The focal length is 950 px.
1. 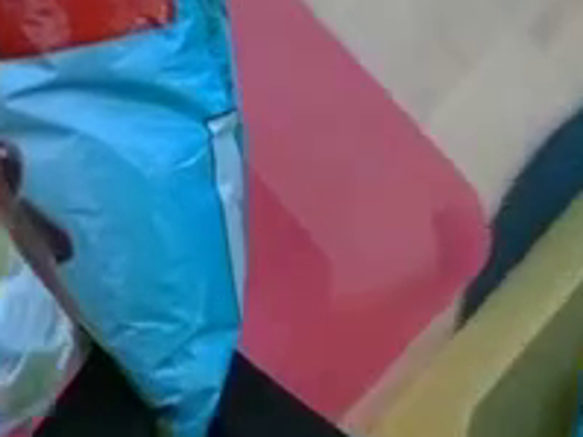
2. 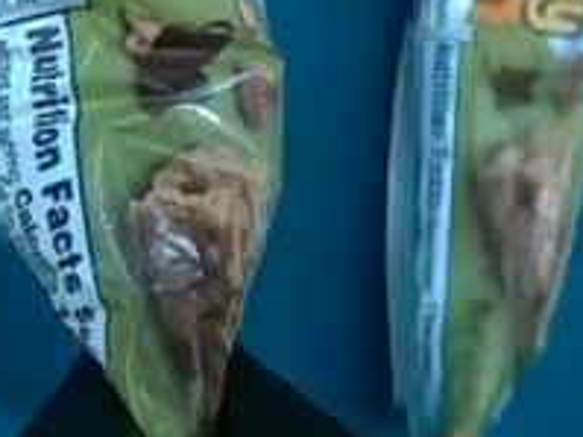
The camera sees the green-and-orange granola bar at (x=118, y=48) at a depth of 0.09m.
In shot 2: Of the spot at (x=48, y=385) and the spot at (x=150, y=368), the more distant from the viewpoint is the spot at (x=48, y=385).
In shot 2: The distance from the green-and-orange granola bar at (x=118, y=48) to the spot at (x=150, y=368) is 0.03m.
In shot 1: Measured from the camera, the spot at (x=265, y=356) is 0.32m away.
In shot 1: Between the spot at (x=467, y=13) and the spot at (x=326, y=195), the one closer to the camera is the spot at (x=326, y=195).
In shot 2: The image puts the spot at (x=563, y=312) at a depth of 0.22m.
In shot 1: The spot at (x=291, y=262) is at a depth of 0.33m.
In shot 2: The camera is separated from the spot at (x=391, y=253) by 0.19m.
